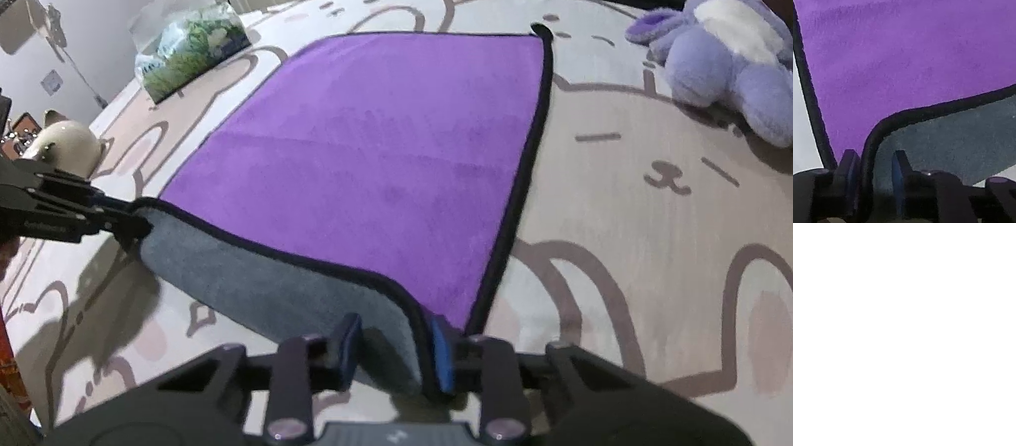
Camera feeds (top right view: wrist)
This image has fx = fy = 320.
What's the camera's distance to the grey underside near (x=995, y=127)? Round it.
That's 19cm.
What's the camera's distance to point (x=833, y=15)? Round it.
That's 22cm.
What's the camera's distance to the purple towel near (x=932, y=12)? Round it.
That's 24cm.
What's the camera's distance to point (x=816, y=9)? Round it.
That's 21cm.
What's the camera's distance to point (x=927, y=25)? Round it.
That's 23cm.
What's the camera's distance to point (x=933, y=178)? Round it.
That's 11cm.
